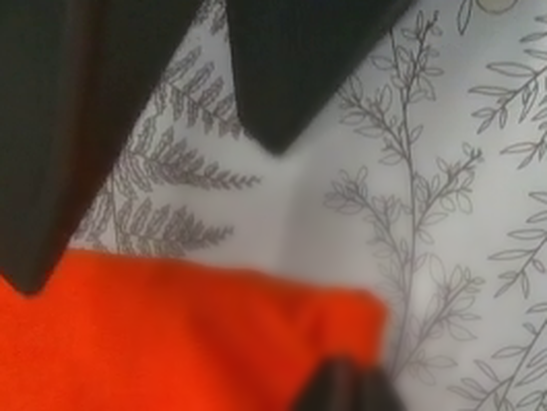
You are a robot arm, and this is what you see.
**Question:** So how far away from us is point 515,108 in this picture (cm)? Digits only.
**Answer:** 17.3

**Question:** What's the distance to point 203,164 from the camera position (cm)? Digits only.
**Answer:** 18.7

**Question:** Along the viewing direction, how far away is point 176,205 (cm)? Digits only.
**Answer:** 18.8

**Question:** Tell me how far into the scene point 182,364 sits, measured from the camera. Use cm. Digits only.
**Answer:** 17.1

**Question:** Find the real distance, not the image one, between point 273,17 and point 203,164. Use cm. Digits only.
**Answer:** 3.7

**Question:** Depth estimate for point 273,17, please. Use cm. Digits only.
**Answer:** 17.2

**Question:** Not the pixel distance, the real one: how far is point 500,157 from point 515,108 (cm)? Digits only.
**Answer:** 1.1

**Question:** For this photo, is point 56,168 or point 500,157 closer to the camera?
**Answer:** point 56,168

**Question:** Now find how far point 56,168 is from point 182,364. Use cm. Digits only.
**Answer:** 7.9

